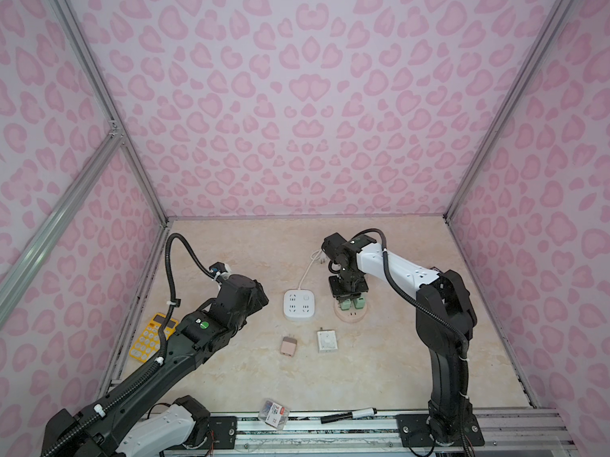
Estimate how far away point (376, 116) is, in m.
0.950
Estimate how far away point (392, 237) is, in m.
1.172
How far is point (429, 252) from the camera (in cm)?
111.6
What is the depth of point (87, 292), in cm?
83.8
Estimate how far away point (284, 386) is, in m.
0.825
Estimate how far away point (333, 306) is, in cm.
95.9
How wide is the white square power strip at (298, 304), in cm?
10.2
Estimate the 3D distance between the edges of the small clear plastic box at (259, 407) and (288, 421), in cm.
7.9
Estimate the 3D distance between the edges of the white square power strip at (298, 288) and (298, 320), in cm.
10.4
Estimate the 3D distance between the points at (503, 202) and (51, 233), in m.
1.262
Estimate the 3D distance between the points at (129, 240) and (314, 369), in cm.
75.7
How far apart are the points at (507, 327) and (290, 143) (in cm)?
92.3
